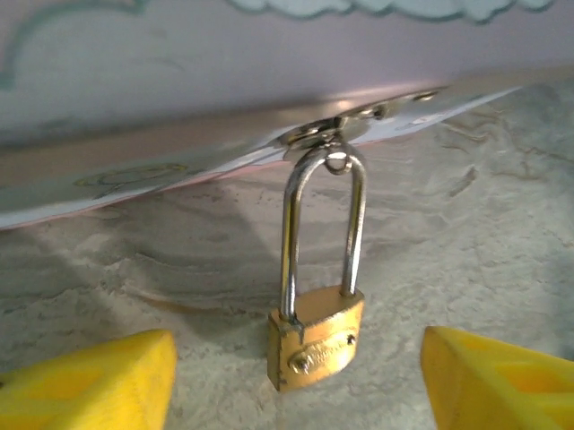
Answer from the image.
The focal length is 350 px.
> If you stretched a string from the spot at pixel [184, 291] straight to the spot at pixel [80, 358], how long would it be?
3.3 cm.
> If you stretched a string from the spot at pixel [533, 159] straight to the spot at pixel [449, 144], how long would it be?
6.4 cm.
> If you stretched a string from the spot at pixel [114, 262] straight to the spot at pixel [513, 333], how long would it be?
18.1 cm.
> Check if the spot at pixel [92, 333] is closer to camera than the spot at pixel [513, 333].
Yep.
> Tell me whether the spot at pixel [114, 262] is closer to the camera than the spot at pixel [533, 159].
Yep.
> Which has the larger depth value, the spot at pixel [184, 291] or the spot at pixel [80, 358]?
The spot at pixel [184, 291].
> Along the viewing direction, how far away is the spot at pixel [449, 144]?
16.7 cm.
